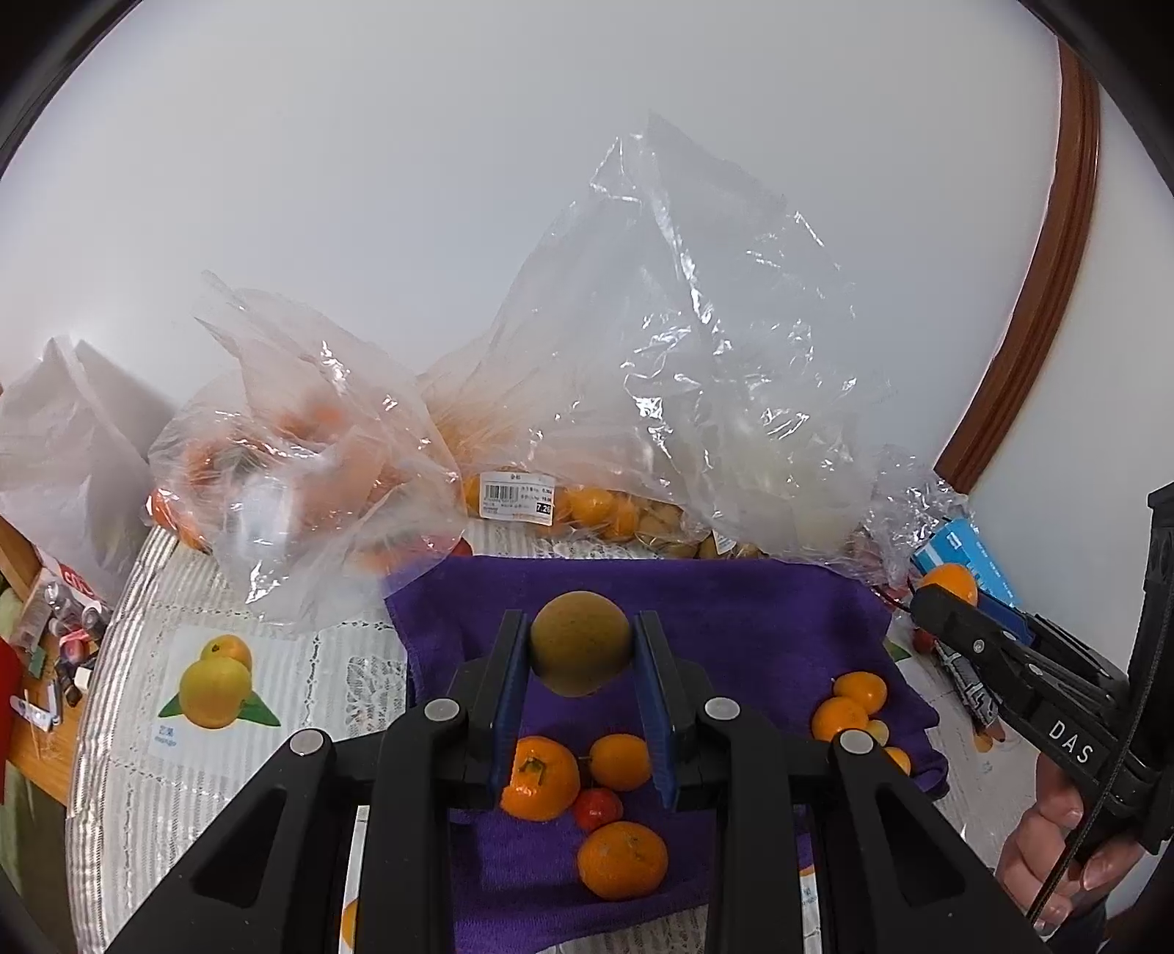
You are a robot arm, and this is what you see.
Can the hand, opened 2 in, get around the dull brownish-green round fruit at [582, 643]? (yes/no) yes
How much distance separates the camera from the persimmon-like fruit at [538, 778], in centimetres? approx. 17.5 cm
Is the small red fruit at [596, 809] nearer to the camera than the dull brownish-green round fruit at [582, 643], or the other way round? the dull brownish-green round fruit
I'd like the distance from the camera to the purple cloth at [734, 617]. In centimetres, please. approx. 31.3 cm
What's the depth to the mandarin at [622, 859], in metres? approx. 0.155 m
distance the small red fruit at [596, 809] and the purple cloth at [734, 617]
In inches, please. approx. 7.1 in
